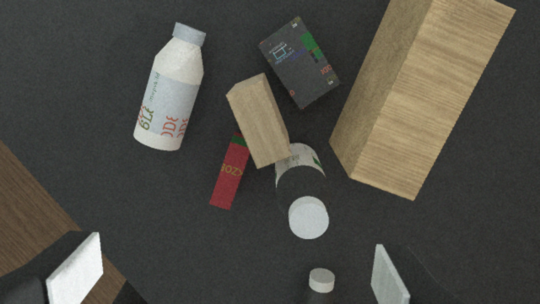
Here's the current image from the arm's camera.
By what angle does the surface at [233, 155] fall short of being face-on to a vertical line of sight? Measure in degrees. 0°
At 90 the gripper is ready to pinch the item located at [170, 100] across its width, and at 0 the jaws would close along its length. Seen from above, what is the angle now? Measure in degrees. 71°
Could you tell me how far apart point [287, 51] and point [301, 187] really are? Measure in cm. 14 centimeters
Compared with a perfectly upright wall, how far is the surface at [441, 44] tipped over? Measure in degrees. 90°
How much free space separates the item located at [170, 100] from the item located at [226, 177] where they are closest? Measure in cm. 5 centimeters
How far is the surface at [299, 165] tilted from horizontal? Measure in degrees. 90°
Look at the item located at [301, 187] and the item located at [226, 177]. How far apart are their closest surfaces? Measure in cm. 3 centimeters
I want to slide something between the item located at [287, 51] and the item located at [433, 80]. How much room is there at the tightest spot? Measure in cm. 2 centimeters
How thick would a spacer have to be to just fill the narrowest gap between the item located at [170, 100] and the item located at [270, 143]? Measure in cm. 3 centimeters
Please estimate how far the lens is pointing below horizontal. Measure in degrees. 73°
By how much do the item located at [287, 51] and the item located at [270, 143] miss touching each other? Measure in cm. 1 centimeter
